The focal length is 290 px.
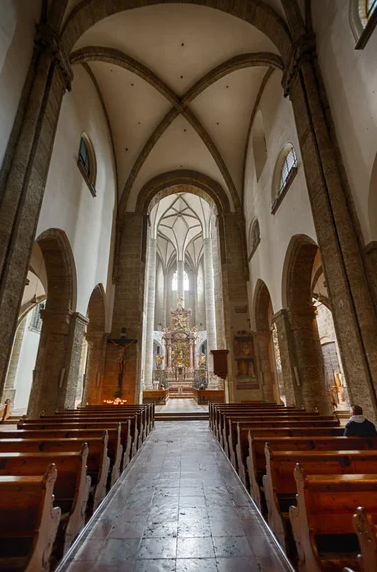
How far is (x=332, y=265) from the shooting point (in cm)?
551

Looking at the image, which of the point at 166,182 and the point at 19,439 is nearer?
the point at 19,439

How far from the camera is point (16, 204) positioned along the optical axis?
5.16 metres

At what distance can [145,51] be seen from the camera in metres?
9.86

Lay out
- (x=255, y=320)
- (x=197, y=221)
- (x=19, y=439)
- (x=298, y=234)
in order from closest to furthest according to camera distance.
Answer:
(x=19, y=439) → (x=298, y=234) → (x=255, y=320) → (x=197, y=221)

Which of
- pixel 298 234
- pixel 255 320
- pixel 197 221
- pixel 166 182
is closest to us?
pixel 298 234

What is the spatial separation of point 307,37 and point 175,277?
28.8m

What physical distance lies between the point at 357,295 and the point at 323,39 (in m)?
5.90

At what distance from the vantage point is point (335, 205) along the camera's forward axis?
5.51 meters

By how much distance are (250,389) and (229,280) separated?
15.3ft

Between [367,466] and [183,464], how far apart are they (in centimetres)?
311

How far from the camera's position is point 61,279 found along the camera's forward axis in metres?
8.23

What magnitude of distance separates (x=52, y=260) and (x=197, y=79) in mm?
8769

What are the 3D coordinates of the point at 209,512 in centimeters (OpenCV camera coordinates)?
(23, 243, 314)

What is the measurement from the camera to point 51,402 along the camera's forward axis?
7.58m

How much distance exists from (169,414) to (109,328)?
4.17m

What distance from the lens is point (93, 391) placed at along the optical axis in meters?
11.1

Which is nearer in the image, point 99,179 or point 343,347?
point 343,347

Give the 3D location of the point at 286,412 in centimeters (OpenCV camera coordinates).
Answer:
(214, 276, 637)

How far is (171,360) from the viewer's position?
2699 cm

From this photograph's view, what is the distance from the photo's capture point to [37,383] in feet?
25.0

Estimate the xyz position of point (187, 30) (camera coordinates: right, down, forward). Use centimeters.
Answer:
(-3, -835, 936)

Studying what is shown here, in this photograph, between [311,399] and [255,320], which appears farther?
[255,320]
